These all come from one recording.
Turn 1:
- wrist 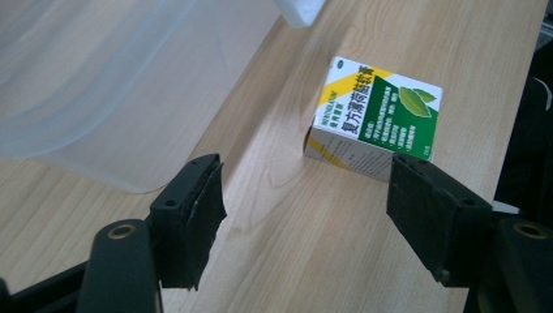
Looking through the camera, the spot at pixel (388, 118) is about 14.5 centimeters away.
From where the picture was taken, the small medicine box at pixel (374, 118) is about 14.5 centimeters away.
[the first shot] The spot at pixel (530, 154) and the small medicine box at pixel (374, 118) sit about 17.8 centimeters from each other.
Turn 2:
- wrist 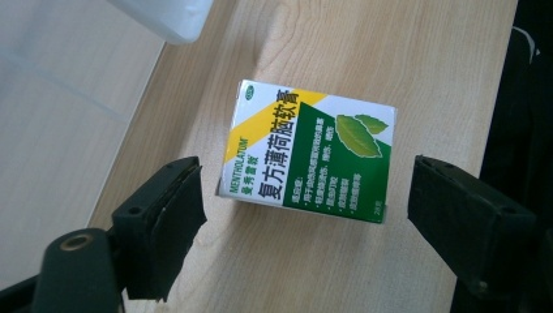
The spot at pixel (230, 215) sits 14.2 centimeters from the camera.
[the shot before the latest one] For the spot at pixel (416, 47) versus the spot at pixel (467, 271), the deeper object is the spot at pixel (416, 47).
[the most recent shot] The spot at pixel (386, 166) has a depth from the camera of 10.5 centimeters.
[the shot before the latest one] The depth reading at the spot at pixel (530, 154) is 22.8 centimeters.
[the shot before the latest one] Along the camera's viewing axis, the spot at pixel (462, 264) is 7.0 centimeters out.
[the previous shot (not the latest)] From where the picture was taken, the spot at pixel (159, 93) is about 19.5 centimeters away.
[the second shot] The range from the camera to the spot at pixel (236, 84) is 15.4 centimeters.
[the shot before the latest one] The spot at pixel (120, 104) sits 19.1 centimeters from the camera.
